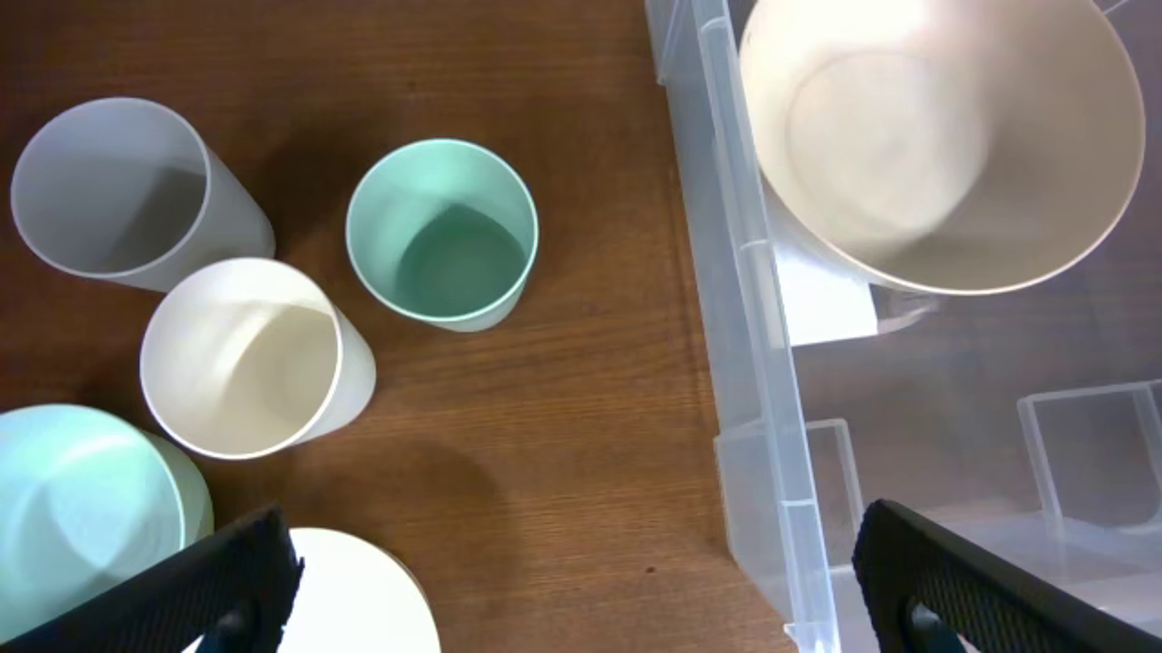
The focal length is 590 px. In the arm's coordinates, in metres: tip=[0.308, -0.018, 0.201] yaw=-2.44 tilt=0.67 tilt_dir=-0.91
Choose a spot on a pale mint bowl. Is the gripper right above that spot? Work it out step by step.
Pale mint bowl: at (73, 508)
Going straight down, the gripper lands at: (565, 481)
Offset right in the image ≈ -0.241 m
Offset up in the image ≈ -0.016 m
Image right, in the arm's axes = (cos(yaw), sin(yaw)) = (cos(-2.44), sin(-2.44)) = (-0.764, -0.645)
Image up, in the arm's axes = (-sin(yaw), cos(yaw)) = (0.645, -0.764)
Move = offset right · image right + offset up · image up = -0.241 · (-0.764, -0.645) + (-0.016) · (0.645, -0.764) = (0.174, 0.168) m
Target = tip + move = (0.308, -0.018) + (0.174, 0.168) = (0.482, 0.150) m
Distance to move = √(0.174² + 0.168²) = 0.242 m
Lined up (within 0.02 m)? 0.242 ≥ 0.02, so no
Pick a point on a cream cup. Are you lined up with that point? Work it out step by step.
Cream cup: at (246, 356)
Going straight down, the gripper lands at: (565, 481)
Offset right in the image ≈ -0.155 m
Offset up in the image ≈ 0.058 m
Image right, in the arm's axes = (cos(yaw), sin(yaw)) = (cos(-2.44), sin(-2.44)) = (-0.764, -0.645)
Image up, in the arm's axes = (-sin(yaw), cos(yaw)) = (0.645, -0.764)
Move = offset right · image right + offset up · image up = -0.155 · (-0.764, -0.645) + 0.058 · (0.645, -0.764) = (0.156, 0.056) m
Target = tip + move = (0.308, -0.018) + (0.156, 0.056) = (0.464, 0.038) m
Distance to move = √(0.156² + 0.056²) = 0.166 m
Lined up (within 0.02 m)? 0.166 ≥ 0.02, so no
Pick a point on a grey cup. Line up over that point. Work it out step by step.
Grey cup: at (118, 189)
Going straight down, the gripper lands at: (565, 481)
Offset right in the image ≈ -0.213 m
Offset up in the image ≈ 0.132 m
Image right, in the arm's axes = (cos(yaw), sin(yaw)) = (cos(-2.44), sin(-2.44)) = (-0.764, -0.645)
Image up, in the arm's axes = (-sin(yaw), cos(yaw)) = (0.645, -0.764)
Move = offset right · image right + offset up · image up = -0.213 · (-0.764, -0.645) + 0.132 · (0.645, -0.764) = (0.248, 0.037) m
Target = tip + move = (0.308, -0.018) + (0.248, 0.037) = (0.556, 0.019) m
Distance to move = √(0.248² + 0.037²) = 0.251 m
Already lined up (within 0.02 m)? 0.251 ≥ 0.02, so no
